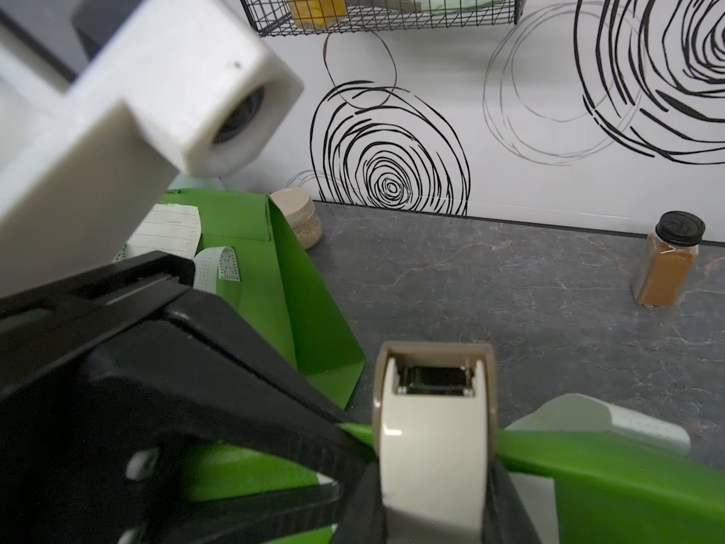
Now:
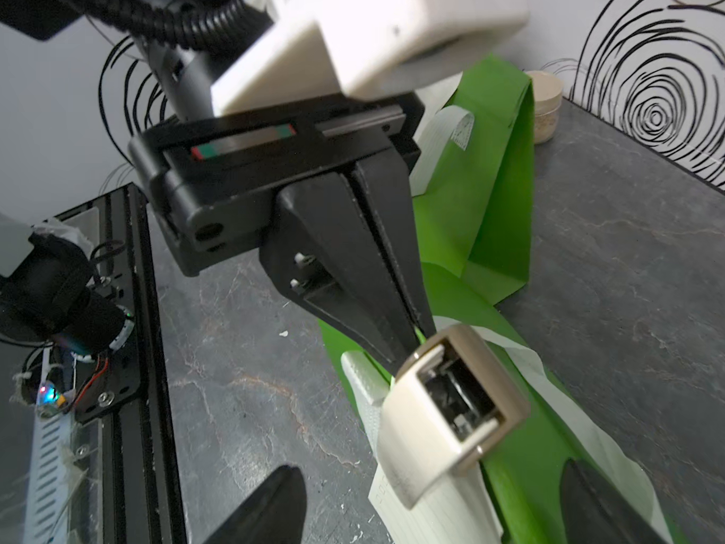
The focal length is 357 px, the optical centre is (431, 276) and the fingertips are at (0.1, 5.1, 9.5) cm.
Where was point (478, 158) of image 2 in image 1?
[257, 280]
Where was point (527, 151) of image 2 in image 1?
[300, 255]
